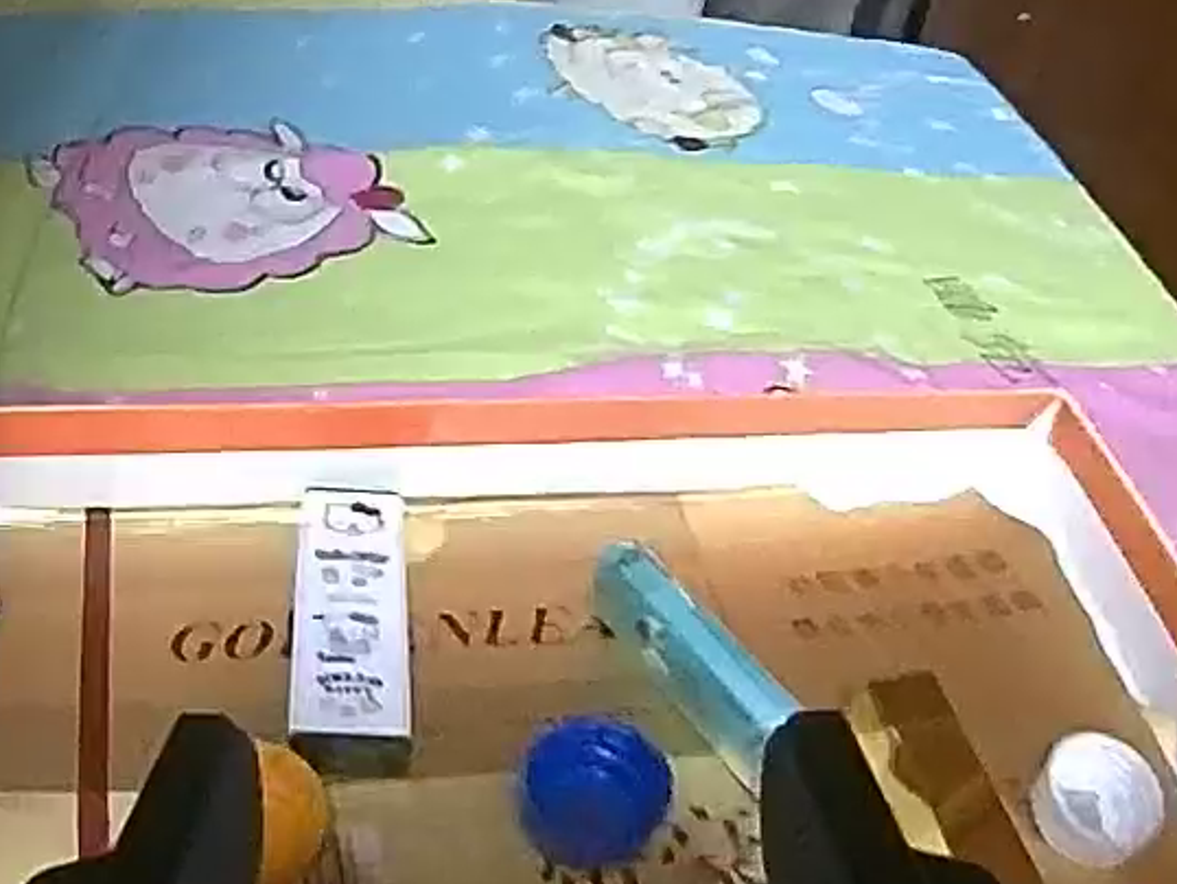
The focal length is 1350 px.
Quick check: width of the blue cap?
My estimate is 1.2 inches.
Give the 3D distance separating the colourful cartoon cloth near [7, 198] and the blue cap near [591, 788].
roughly 11.3 inches
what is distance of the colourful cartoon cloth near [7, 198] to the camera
About 16.6 inches.
